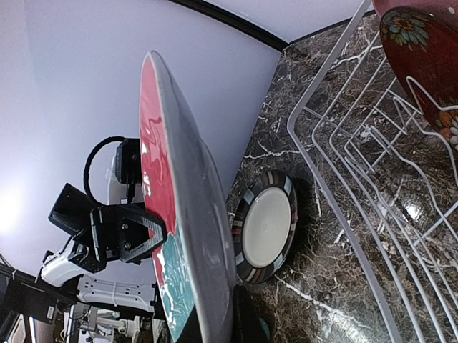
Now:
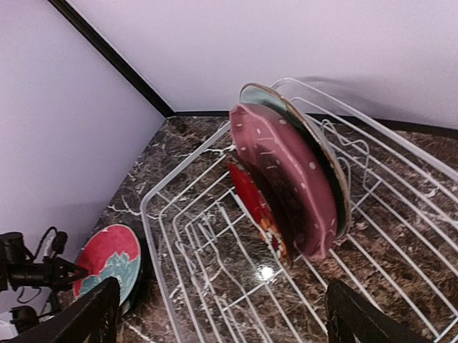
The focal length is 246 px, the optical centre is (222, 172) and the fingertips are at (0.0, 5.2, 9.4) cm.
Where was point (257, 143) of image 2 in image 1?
[414, 2]
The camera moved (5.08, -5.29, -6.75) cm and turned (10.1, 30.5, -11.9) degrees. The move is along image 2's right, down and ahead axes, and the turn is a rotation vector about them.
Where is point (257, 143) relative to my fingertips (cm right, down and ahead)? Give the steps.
Match in image 1: (414, 2)
Lens distortion: too large to triangulate
Estimated depth ≈ 28.9 cm
Right of the camera = (x - centre x) · depth / focal length = (257 - 222) · 28.9 / 246 = 4.1 cm
Down from the camera = (y - centre y) · depth / focal length = (143 - 172) · 28.9 / 246 = -3.4 cm
From the fingertips = (right, down, depth) - fingertips = (4.1, -3.4, 28.9) - (0.0, 5.2, 9.4) = (4.1, -8.6, 19.5) cm
Is that point where the fingertips would close? no
